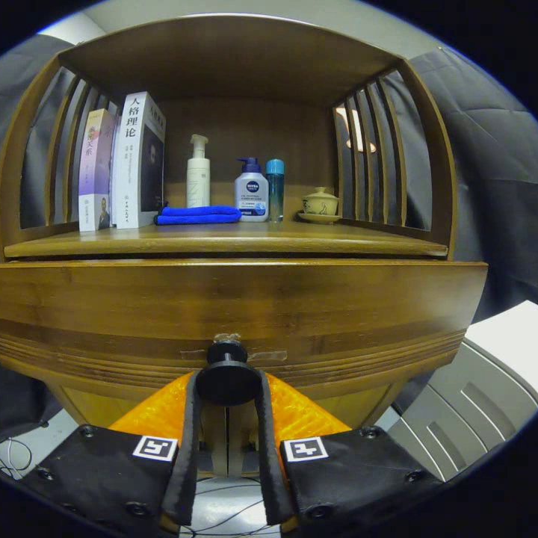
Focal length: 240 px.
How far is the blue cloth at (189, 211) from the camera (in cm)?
39.3
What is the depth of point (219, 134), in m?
0.48
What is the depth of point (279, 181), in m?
0.43
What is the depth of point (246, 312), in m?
0.16
